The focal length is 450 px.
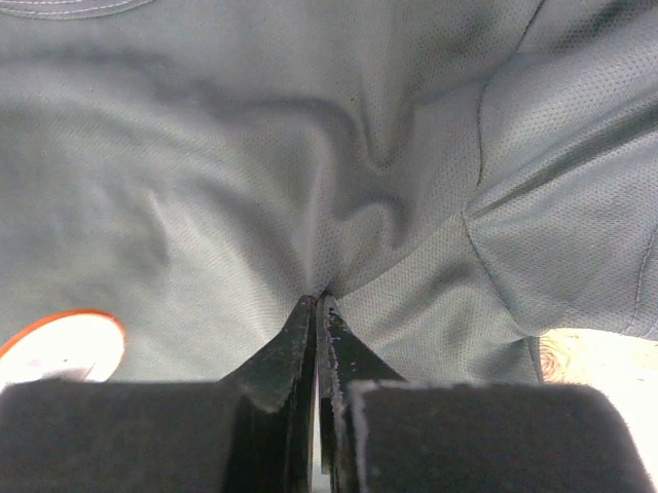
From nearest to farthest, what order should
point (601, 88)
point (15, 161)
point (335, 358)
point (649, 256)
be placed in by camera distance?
point (335, 358) < point (601, 88) < point (649, 256) < point (15, 161)

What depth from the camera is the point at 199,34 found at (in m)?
0.165

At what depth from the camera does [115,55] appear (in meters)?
0.172

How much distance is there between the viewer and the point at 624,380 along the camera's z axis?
180 mm

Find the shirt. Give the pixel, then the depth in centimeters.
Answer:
(332, 205), 17.1 centimeters

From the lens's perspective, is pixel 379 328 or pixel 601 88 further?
pixel 379 328

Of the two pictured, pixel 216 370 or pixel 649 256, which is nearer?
pixel 649 256

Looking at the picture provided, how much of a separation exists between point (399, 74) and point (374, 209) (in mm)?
48

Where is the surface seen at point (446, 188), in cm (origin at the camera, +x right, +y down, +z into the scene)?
(4.2, -2.1, 16.1)

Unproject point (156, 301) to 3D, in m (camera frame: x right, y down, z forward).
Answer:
(-0.079, 0.025, 0.202)

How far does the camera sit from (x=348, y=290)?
0.179 meters

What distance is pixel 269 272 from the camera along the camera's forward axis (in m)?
0.184

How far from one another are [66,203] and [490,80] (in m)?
0.181

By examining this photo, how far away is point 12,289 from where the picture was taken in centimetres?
21.1

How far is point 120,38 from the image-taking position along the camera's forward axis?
17.0 centimetres

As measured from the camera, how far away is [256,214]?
0.589ft

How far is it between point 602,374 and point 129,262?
0.207 metres

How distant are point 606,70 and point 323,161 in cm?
9.4
